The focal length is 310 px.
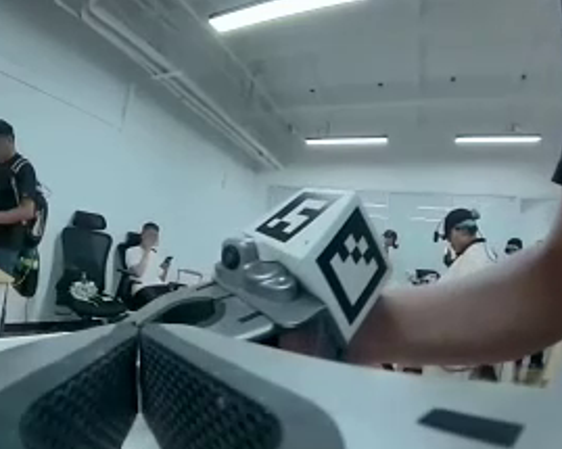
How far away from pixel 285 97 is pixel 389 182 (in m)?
2.169

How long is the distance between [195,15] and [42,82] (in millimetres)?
1501

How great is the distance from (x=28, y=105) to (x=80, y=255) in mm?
1489

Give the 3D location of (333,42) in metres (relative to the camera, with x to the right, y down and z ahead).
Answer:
(0.775, -2.142, 3.691)

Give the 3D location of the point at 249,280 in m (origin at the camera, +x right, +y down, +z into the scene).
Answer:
(-0.020, 0.039, 0.226)

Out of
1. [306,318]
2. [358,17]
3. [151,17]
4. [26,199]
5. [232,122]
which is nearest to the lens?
[306,318]

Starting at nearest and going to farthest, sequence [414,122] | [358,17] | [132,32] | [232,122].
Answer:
[132,32] < [358,17] < [232,122] < [414,122]

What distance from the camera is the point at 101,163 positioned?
2750 mm

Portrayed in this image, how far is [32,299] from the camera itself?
2196 mm

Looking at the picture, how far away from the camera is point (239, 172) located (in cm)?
574.5

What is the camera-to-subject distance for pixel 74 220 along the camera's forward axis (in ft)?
8.181

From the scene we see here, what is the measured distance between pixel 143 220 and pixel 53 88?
1819 mm

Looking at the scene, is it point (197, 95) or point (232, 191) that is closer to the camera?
point (197, 95)

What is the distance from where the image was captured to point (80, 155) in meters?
2.490

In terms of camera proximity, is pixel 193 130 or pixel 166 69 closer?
pixel 166 69

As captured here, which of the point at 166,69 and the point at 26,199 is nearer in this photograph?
the point at 26,199

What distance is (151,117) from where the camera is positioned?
337.6 centimetres

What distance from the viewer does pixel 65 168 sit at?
2.355 meters

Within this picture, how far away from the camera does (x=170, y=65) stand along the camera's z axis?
2.687 metres

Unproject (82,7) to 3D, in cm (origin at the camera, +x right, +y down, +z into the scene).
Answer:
(-145.3, -176.7, 179.4)

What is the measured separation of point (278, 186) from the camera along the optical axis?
593.8 cm

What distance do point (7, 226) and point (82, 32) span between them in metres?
2.147

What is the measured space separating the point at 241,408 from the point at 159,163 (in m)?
3.856
